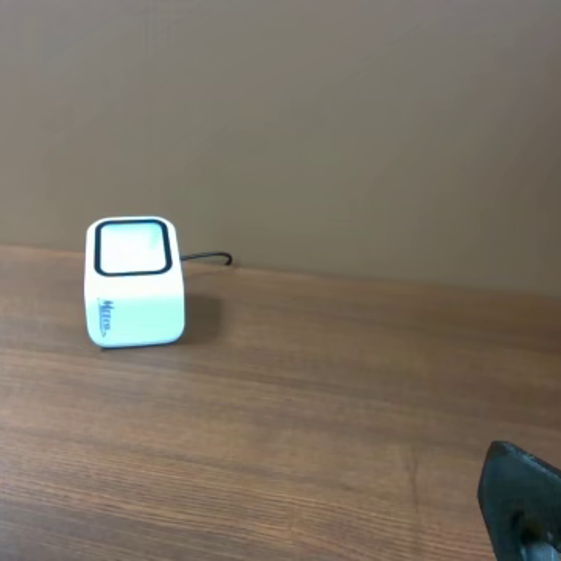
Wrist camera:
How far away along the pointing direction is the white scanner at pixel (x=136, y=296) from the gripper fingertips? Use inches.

13.1 in

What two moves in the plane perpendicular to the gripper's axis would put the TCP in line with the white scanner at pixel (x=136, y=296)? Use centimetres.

9.2 cm to the left, then 13.1 cm down

